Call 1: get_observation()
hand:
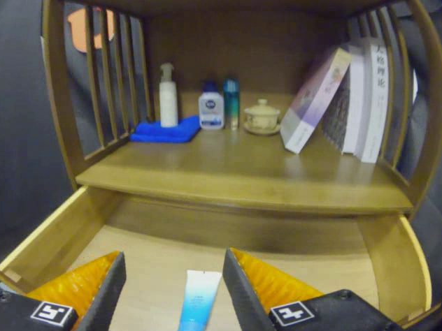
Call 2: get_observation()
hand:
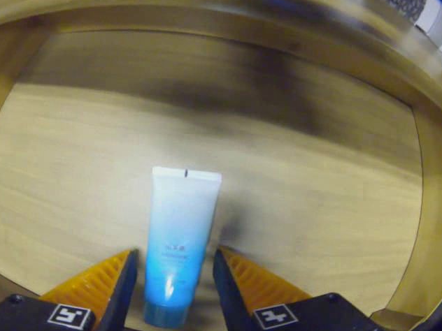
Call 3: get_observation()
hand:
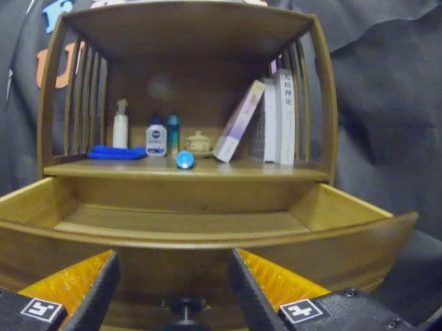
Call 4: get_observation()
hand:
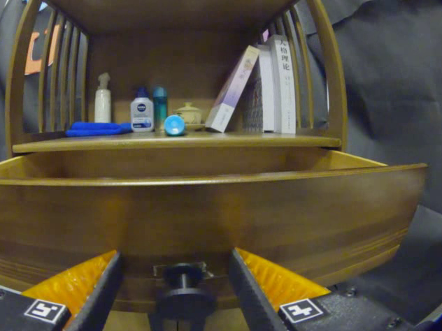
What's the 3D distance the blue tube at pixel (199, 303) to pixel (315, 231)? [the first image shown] 9.6 inches
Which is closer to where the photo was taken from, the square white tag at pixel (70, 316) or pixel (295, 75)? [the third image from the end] the square white tag at pixel (70, 316)
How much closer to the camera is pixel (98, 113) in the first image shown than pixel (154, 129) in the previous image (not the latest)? 10.5 inches
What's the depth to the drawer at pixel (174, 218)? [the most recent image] 5.2 inches
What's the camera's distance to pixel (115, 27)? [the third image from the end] 7.0 inches
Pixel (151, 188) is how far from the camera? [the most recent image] 4.9 inches
